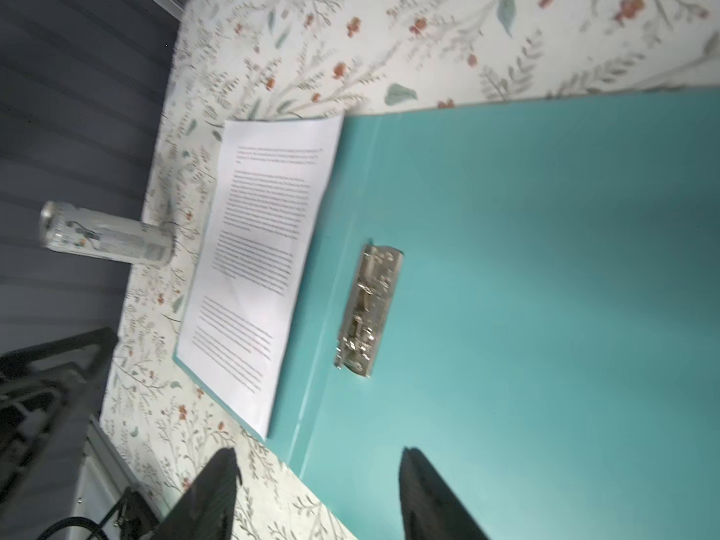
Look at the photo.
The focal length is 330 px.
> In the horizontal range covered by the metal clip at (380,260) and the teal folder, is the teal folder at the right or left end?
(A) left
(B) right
B
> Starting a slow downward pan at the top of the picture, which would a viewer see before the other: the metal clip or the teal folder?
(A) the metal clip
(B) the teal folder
A
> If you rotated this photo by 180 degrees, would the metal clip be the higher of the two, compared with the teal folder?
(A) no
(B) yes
A
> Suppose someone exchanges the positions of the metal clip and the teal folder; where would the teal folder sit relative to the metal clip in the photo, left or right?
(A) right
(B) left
B
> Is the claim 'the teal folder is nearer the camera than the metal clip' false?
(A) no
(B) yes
A
